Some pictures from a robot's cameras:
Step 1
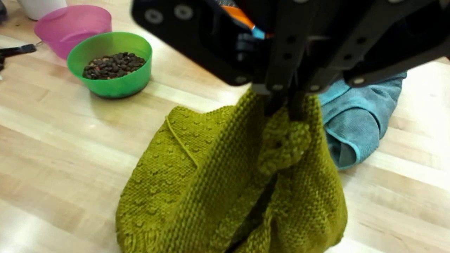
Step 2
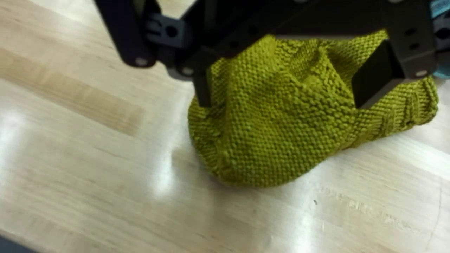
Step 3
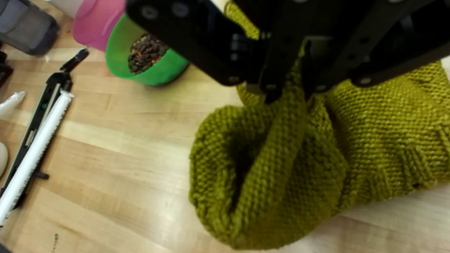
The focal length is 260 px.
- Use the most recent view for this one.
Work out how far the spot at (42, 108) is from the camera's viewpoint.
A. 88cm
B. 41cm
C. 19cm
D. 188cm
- B. 41cm
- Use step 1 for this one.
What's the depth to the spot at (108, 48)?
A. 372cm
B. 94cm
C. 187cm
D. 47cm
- D. 47cm
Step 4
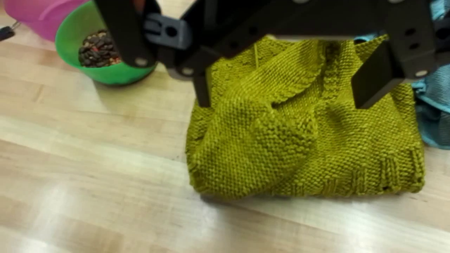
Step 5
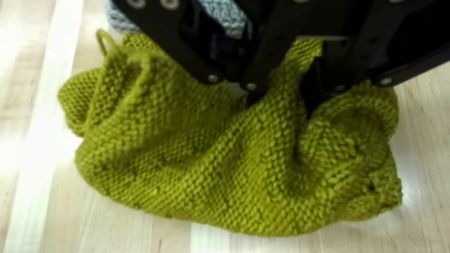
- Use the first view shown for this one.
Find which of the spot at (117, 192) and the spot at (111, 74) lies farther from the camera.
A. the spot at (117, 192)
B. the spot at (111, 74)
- B. the spot at (111, 74)
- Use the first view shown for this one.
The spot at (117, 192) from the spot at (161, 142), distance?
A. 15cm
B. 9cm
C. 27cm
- B. 9cm
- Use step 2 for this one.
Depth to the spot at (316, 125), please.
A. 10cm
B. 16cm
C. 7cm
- B. 16cm
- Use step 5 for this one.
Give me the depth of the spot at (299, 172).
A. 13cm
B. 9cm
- A. 13cm
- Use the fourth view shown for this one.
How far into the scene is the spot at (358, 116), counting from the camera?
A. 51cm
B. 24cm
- B. 24cm
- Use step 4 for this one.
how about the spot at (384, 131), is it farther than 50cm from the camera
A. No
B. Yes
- A. No
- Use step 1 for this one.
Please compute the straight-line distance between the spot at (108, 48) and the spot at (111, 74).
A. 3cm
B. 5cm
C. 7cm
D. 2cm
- C. 7cm
